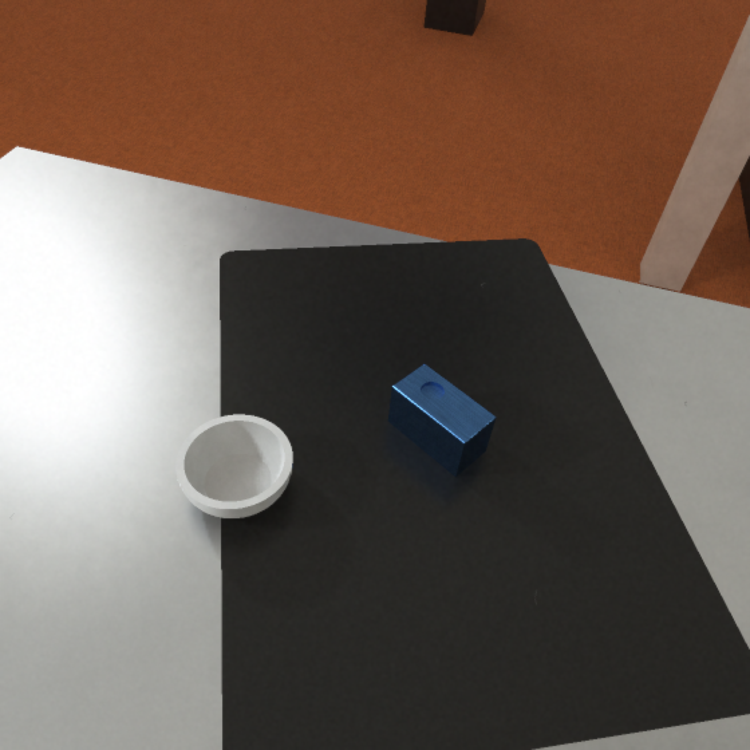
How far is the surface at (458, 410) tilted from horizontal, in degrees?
0
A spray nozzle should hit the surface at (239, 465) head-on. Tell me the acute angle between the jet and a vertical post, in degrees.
0
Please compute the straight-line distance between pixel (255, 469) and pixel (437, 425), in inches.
4.7
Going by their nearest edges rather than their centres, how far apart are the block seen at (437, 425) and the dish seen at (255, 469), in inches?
2.9
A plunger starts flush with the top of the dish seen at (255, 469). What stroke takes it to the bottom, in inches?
0.9
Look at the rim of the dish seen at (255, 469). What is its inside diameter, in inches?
2.3
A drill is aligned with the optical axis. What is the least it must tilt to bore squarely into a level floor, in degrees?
43
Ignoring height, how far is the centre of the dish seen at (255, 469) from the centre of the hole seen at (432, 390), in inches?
5.2
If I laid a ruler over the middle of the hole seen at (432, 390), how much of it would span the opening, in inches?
0.6
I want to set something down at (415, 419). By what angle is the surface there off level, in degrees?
90
